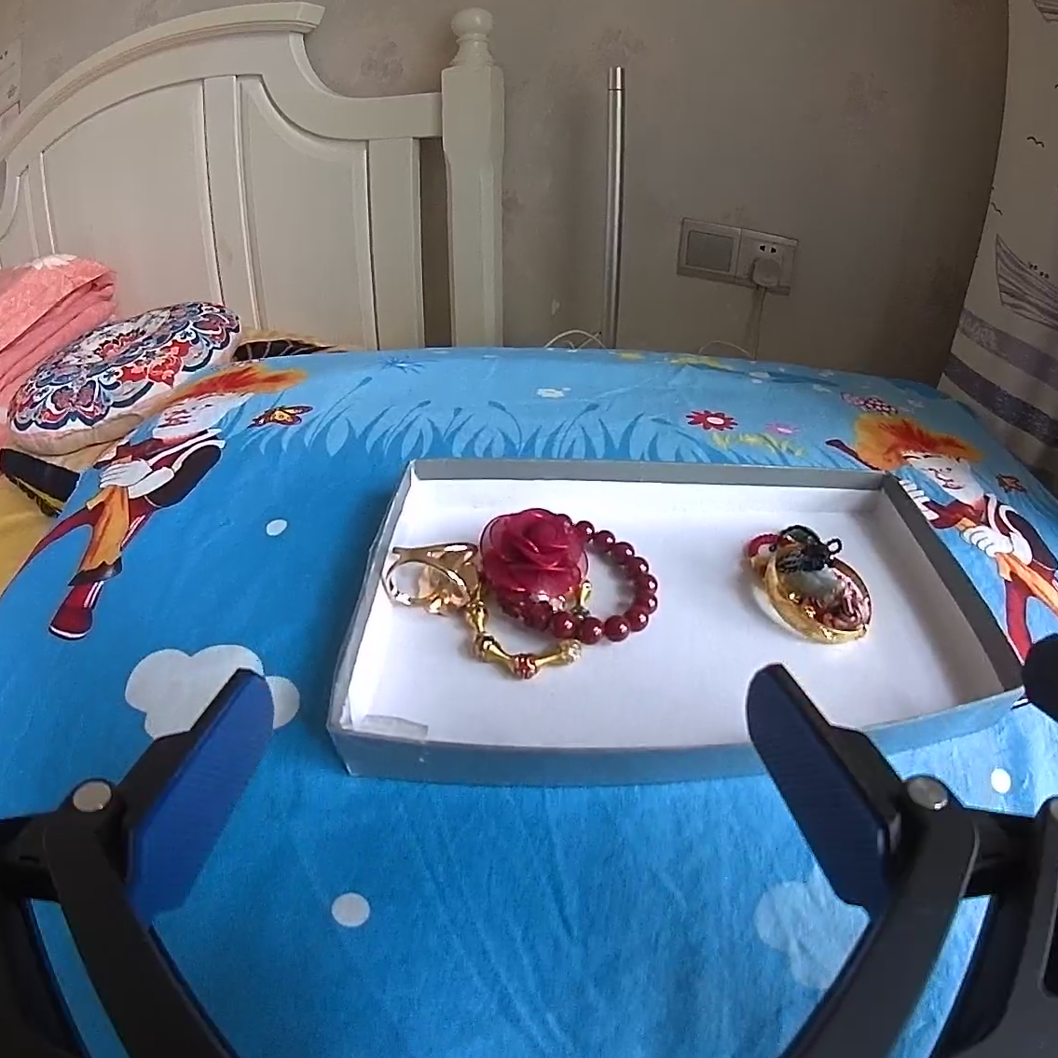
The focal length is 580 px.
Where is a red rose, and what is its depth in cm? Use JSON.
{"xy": [535, 549], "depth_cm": 24.4}
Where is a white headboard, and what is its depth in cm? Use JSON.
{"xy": [193, 158], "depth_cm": 76.1}
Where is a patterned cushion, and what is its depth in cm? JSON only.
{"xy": [94, 389], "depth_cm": 56.0}
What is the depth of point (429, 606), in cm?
25.8
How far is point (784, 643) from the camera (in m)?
0.240
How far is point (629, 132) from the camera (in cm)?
67.4
